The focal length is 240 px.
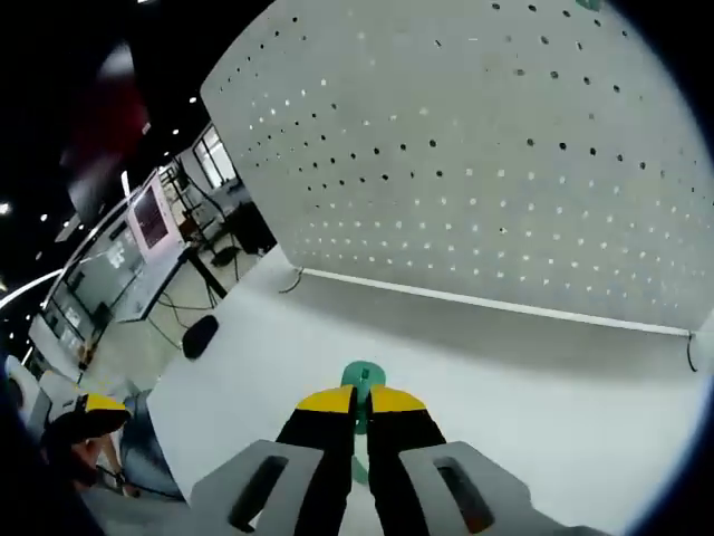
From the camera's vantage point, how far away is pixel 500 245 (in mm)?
185

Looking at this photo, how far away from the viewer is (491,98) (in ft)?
0.35

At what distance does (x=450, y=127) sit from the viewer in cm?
13.9

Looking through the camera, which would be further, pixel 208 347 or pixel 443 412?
pixel 208 347

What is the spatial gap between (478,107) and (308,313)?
318 millimetres

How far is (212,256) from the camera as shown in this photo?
3047 millimetres

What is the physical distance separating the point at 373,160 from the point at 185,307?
2950mm

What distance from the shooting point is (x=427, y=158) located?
0.17 meters

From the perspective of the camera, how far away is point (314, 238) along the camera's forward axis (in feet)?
1.08

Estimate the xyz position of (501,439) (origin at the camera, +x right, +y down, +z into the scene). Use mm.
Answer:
(118, 136, 136)

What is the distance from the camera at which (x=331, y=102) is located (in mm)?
165

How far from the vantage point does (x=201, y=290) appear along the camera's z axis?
2402 millimetres

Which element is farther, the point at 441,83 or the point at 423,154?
the point at 423,154

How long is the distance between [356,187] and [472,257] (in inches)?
5.32

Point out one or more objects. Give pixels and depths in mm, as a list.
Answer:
- green plastic hook (360, 377): 122 mm

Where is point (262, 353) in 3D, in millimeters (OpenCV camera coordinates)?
(-140, 109, 304)

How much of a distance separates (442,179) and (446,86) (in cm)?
7.8

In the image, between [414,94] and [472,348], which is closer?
[414,94]
